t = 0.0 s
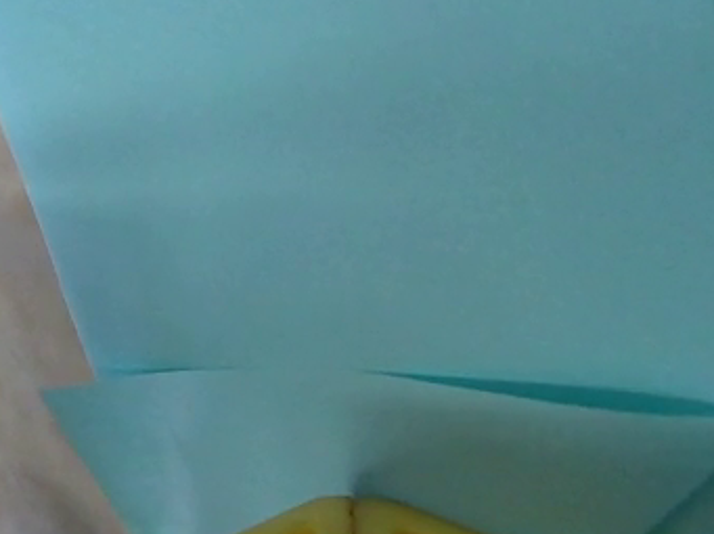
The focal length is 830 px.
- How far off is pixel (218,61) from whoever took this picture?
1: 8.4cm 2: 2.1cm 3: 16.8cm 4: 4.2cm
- 1
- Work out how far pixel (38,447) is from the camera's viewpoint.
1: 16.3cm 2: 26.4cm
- 1
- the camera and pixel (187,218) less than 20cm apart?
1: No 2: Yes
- 2
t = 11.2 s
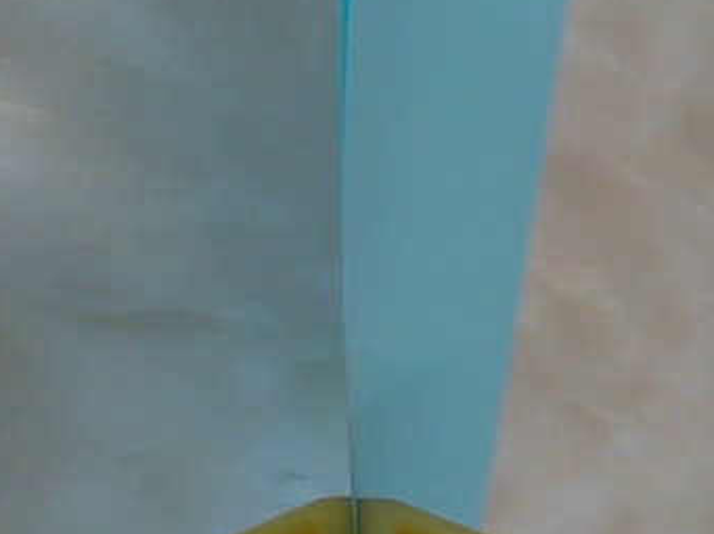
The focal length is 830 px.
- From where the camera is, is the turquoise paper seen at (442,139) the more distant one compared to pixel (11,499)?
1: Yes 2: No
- 1
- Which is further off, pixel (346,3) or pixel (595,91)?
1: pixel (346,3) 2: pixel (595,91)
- 2
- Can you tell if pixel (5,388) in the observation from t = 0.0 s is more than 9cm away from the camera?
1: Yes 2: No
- 1
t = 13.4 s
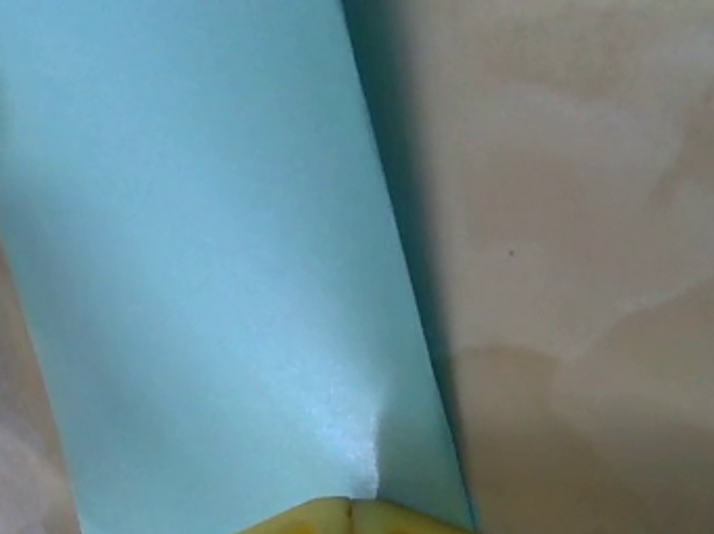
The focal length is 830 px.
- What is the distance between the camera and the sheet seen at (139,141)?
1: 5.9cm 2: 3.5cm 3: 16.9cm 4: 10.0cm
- 4
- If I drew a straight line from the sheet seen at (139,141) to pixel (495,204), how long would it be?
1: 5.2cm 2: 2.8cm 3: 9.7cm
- 1
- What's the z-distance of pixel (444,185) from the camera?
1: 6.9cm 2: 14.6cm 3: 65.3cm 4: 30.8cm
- 1
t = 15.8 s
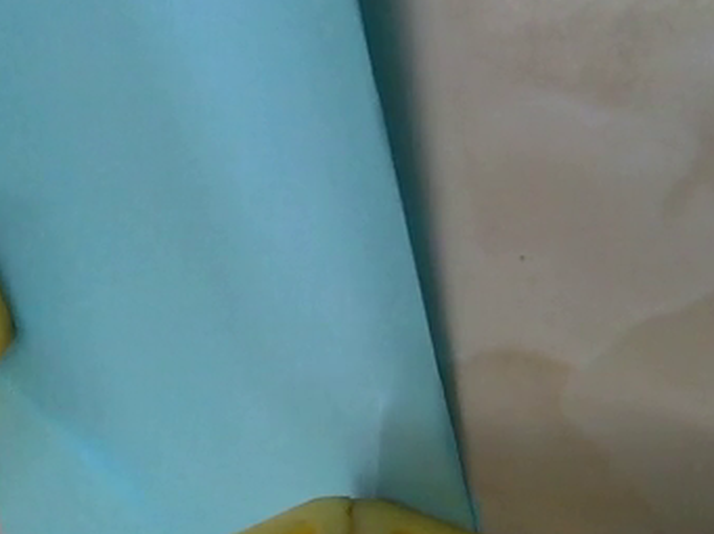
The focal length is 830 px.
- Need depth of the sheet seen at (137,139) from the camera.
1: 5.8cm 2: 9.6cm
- 2
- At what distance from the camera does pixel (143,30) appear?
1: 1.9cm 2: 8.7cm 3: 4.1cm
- 2
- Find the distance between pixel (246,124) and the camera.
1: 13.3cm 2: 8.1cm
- 2
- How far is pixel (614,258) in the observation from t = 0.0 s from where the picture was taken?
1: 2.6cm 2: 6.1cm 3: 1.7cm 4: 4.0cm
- 2
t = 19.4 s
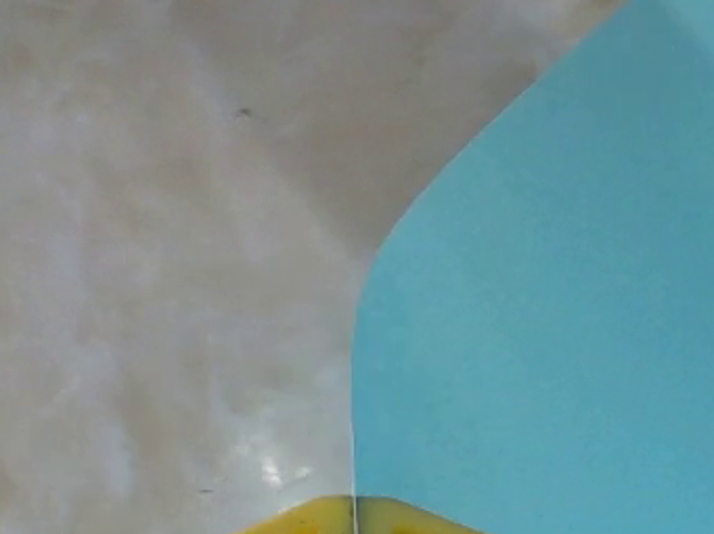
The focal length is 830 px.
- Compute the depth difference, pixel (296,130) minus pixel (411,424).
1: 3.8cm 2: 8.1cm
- 1
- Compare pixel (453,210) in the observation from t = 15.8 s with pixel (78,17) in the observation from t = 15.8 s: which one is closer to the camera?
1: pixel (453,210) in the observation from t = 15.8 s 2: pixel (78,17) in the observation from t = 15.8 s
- 1
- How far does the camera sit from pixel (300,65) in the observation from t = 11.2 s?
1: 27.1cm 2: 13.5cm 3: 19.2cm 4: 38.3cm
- 2
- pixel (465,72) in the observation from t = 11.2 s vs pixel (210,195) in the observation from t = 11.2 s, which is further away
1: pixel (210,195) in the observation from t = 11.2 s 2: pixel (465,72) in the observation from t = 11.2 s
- 2
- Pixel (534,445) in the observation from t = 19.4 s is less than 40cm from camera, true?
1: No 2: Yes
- 2
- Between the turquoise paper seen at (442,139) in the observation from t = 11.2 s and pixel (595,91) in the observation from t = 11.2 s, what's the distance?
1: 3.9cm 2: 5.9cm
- 1
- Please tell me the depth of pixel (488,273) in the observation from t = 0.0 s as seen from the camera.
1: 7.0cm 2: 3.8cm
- 1
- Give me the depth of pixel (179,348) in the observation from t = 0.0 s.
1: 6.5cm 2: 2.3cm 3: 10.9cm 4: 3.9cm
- 3
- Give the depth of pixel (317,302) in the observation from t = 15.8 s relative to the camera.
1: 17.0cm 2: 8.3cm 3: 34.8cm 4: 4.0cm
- 2
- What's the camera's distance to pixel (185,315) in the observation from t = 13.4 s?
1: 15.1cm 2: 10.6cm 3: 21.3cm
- 2
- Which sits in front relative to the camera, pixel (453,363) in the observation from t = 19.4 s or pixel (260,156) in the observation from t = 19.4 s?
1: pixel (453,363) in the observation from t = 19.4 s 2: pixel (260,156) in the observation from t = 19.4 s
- 1
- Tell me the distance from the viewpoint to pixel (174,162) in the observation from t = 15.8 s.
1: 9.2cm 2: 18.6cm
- 1
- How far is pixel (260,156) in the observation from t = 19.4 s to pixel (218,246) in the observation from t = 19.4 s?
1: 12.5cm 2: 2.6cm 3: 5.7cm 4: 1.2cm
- 2
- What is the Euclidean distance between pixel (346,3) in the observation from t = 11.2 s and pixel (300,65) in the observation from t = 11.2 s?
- 1.3cm
